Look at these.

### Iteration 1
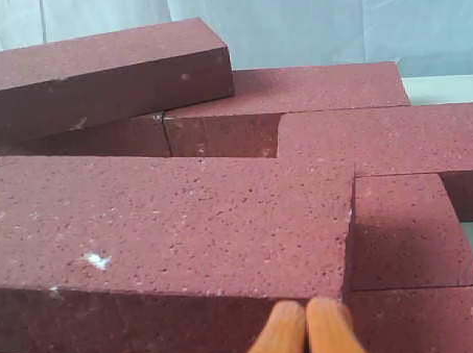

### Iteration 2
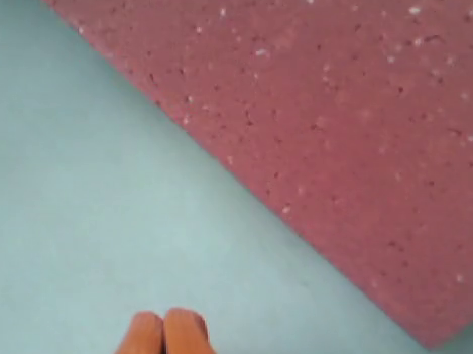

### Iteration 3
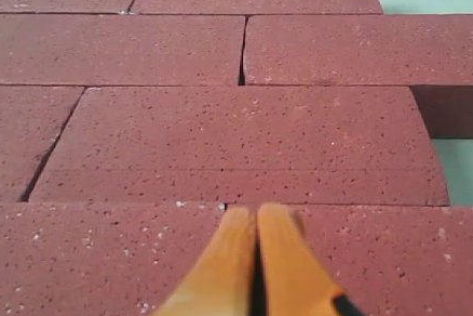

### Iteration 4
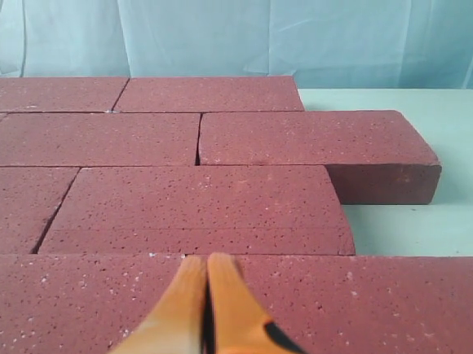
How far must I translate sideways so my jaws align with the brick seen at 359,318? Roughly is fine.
It's 9 centimeters to the right.
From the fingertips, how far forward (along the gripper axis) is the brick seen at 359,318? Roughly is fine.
Approximately 10 centimeters.
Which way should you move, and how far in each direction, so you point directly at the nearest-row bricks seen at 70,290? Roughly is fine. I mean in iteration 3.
Just 9 centimeters to the left and 10 centimeters down.
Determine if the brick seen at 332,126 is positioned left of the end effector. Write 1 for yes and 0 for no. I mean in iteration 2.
0
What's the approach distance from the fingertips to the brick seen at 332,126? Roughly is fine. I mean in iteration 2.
About 3 centimeters.
